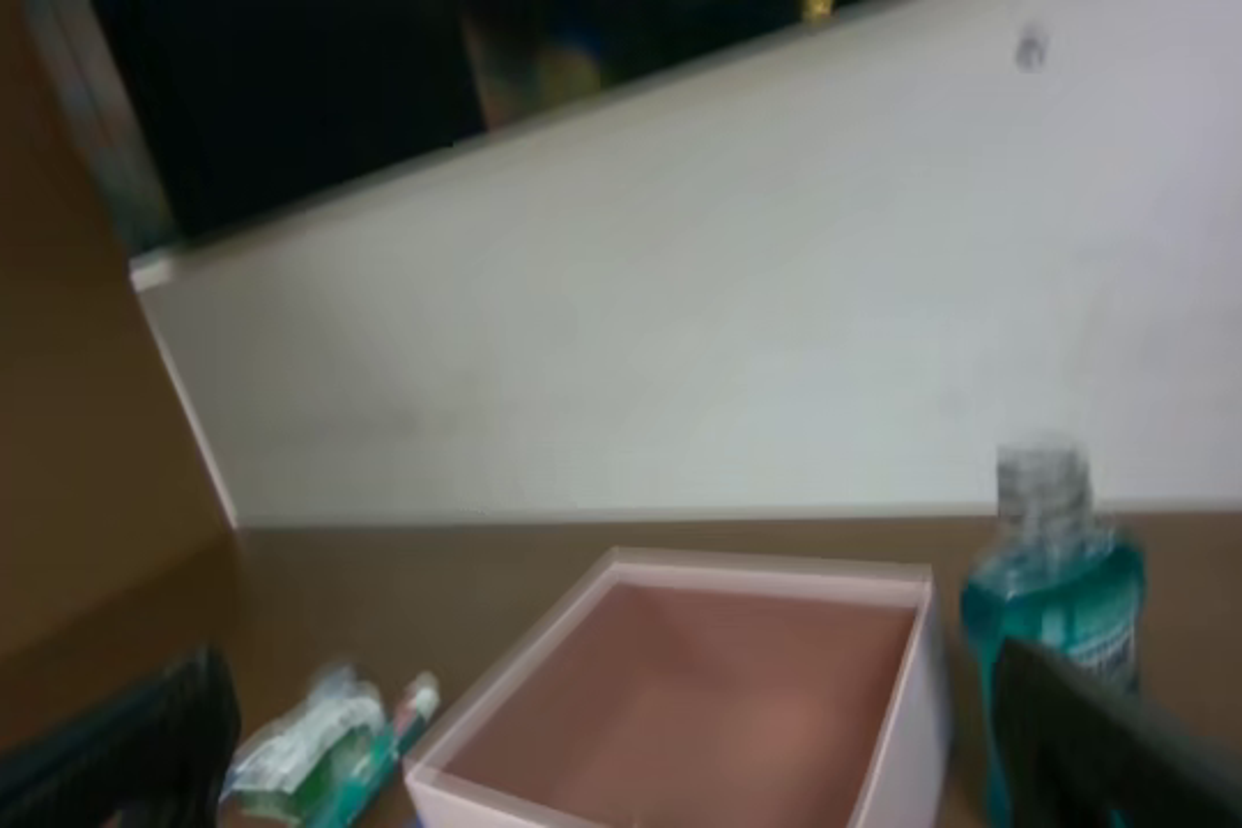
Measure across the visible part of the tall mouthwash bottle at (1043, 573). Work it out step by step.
Physical size ≈ 7.4 cm
Endpoints: (966, 585), (1141, 558)
Apparent size = √((1141 − 966)² + (585 − 558)²) = 177 px
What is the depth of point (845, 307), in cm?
60.0
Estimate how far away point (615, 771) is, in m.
0.432
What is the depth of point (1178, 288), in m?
0.497
